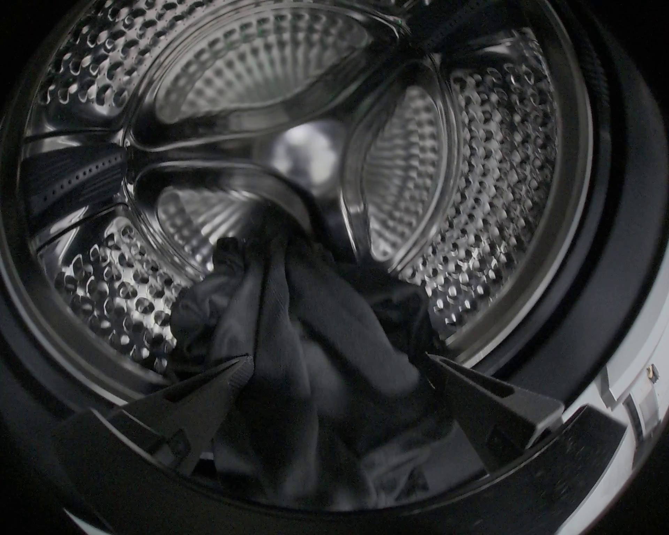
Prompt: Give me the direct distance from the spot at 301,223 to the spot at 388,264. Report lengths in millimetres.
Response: Close to 175 millimetres.

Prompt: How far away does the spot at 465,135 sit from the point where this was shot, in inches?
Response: About 7.3 inches.

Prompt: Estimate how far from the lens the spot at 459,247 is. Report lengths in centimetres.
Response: Estimated at 23.2 centimetres.

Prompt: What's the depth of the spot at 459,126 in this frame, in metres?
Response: 0.186 metres.

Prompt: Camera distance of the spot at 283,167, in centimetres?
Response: Approximately 18.9 centimetres.

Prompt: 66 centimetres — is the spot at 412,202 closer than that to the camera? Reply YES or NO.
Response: YES

